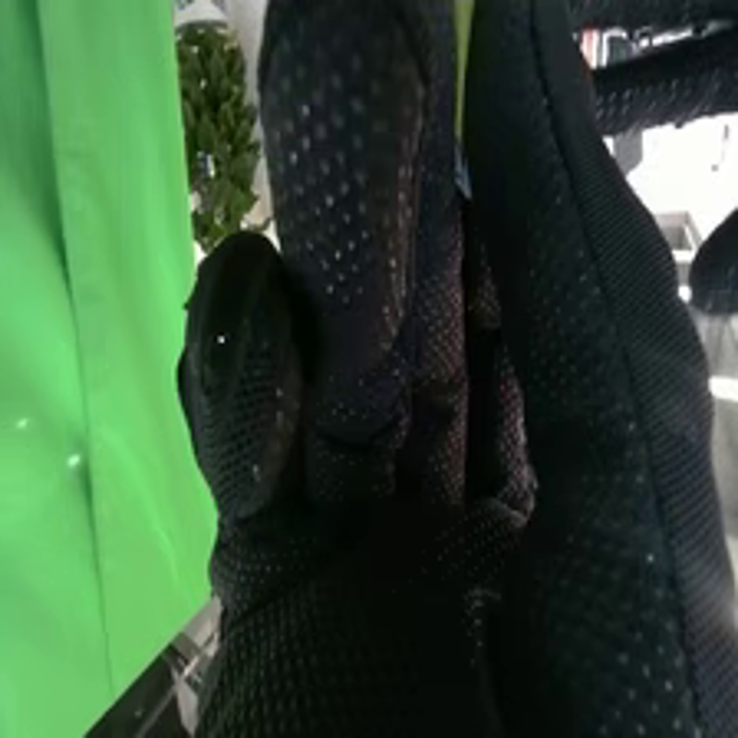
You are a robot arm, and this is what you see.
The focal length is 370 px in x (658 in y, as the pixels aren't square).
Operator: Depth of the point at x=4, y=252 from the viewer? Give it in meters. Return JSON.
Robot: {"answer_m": 0.908}
